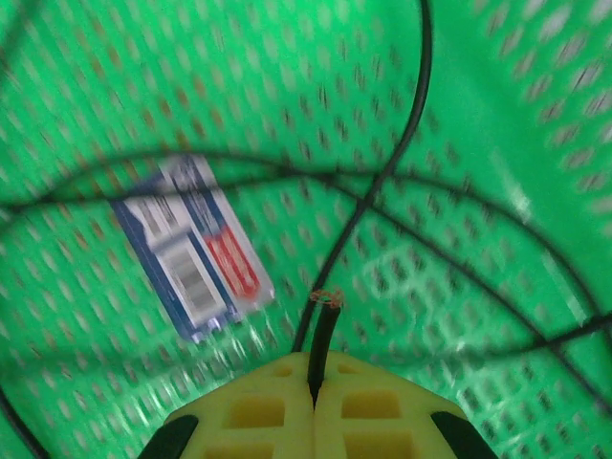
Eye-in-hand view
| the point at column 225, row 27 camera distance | 12.1 centimetres. |
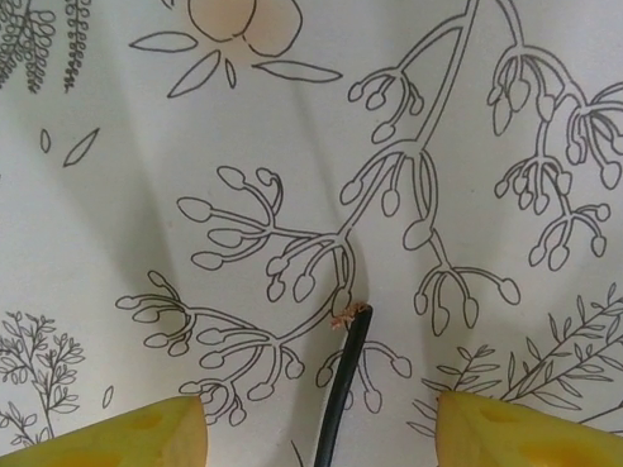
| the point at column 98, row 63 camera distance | 7.8 centimetres. |
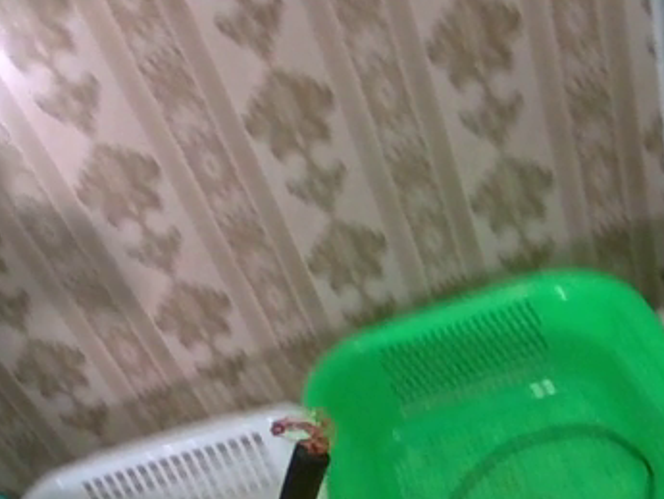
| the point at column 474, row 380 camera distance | 65.4 centimetres. |
